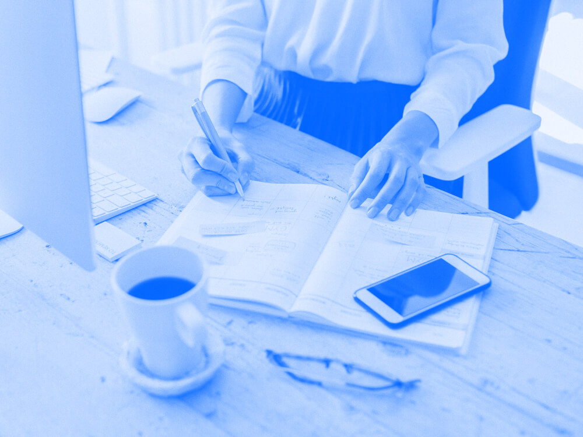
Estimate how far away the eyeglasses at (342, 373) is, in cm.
55.3
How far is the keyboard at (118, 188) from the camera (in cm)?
83.3
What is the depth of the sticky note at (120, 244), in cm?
73.5
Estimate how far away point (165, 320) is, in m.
0.510
